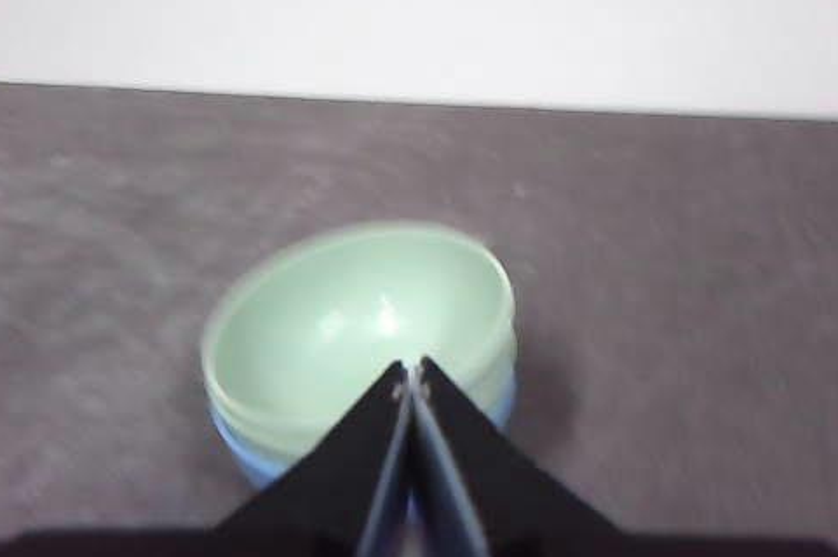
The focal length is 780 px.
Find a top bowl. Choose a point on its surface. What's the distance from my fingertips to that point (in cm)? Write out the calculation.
Where the fingertips would meet: pixel (412, 380), depth ≈ 13.4 cm
Top bowl: pixel (354, 300), depth ≈ 41.8 cm
Ahead = object depth − fingertip depth = 41.8 − 13.4 = 28.4 cm
Right of the fingertips ≈ -3.1 cm
Down from the fingertips ≈ 1.2 cm
Distance = √(ahead² + right² + down²) = √(28.4² + (-3.1)² + 1.2²) = 28.6 cm
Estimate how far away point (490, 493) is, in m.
0.09
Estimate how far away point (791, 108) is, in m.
0.72
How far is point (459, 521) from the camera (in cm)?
8.8
